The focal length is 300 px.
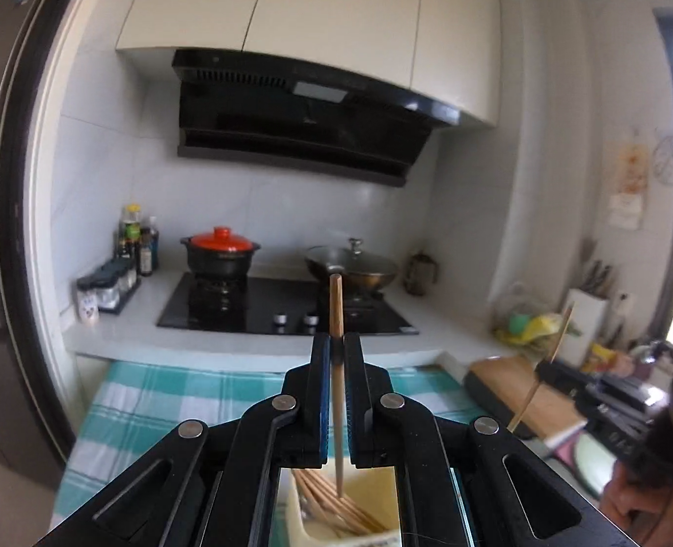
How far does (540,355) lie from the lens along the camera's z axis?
0.81 meters

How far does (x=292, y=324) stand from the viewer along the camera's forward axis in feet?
2.75

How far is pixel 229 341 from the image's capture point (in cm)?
69.8

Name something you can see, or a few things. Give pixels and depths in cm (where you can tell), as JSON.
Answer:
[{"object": "teal checked cloth", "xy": [164, 406], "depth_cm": 49.6}, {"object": "hob", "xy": [282, 308]}, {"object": "cream holder", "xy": [351, 544]}, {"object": "black hood", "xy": [307, 117], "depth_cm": 91.7}, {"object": "pale tabletop", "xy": [248, 347], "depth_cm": 69.3}, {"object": "wok", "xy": [351, 269], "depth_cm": 88.7}]

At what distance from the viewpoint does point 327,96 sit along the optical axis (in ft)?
2.77

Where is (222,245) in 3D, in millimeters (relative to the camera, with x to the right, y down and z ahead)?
(-328, -80, 825)

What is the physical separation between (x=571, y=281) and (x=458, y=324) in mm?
453

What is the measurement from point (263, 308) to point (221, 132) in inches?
23.63

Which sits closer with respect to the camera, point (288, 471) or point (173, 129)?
point (288, 471)

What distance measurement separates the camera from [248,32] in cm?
60.0

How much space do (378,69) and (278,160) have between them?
0.47 metres

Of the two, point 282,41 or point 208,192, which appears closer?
point 282,41

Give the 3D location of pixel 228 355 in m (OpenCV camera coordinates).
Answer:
(-0.247, 0.191, 0.651)

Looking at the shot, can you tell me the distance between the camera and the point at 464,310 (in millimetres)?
1071

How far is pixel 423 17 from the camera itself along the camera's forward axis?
0.70m

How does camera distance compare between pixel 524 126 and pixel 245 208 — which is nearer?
pixel 524 126

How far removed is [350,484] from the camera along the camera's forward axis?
1.168 ft

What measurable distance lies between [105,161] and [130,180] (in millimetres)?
252
